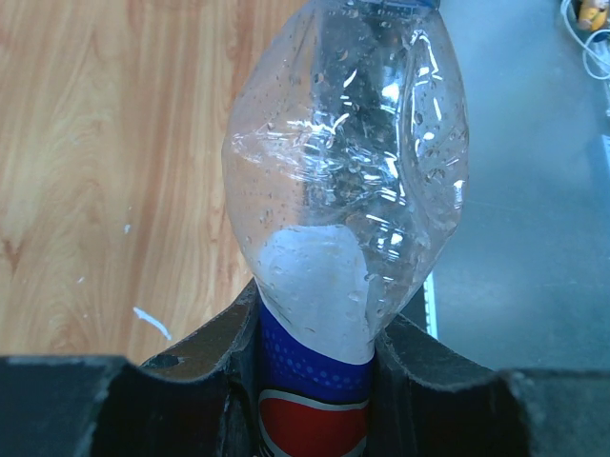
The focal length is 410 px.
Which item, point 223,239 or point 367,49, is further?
point 223,239

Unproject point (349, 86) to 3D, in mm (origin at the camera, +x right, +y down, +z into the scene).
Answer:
(8, -27, 78)

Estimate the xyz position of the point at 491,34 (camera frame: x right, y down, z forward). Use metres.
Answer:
(0.256, -0.266, 0.556)

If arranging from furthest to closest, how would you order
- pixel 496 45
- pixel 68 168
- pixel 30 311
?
pixel 496 45
pixel 68 168
pixel 30 311

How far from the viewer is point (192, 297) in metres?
0.306

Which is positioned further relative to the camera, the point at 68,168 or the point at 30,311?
the point at 68,168

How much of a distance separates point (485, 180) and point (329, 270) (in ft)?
1.453

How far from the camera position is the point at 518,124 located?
51.9 centimetres

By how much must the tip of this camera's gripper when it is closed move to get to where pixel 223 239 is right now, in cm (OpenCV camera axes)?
(-6.7, -1.0, 18.0)

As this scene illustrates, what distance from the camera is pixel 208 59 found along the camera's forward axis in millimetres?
374

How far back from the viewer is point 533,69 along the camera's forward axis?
0.570m

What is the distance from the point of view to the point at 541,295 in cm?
44.5

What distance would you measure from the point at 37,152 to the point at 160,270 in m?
0.120

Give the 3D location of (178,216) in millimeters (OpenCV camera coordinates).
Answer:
(-97, -9, 321)

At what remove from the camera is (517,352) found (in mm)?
407

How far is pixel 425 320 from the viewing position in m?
0.377

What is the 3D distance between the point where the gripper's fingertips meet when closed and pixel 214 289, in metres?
0.182

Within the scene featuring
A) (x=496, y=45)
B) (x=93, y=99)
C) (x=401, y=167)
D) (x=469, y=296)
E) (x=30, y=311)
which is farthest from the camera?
(x=496, y=45)

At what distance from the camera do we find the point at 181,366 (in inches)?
2.75

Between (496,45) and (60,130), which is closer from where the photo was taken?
(60,130)

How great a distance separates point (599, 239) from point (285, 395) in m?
0.573

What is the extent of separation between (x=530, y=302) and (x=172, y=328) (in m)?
0.365

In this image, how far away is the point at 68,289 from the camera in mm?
278

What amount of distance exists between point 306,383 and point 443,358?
0.027 meters

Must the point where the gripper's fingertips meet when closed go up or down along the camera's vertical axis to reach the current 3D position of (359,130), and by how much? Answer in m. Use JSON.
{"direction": "up", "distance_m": 0.037}

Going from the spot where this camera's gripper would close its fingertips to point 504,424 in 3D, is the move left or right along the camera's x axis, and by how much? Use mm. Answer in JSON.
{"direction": "right", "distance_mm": 16}

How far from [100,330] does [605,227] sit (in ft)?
1.944
